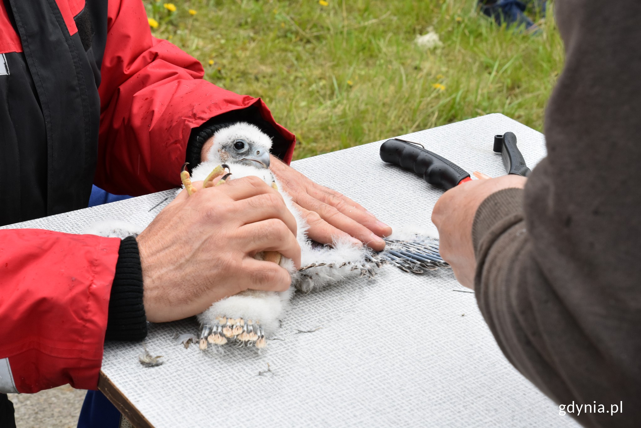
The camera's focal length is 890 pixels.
In this photo, of the black handled tool at (423, 162) and the black ribbed cuff at (127, 296), the more distant one is the black handled tool.
From the look of it, the point at (32, 194) is 105 centimeters from the camera.
Of the point at (575, 183) and the point at (343, 328), nearest the camera position is the point at (575, 183).
The distance from the point at (343, 328) to the black handled tool at (423, 162) is 33 centimeters.
The black ribbed cuff at (127, 296) and the point at (575, 183) sit about 42 centimeters from each other.
The camera is separated from the point at (429, 176) by 110 centimeters.
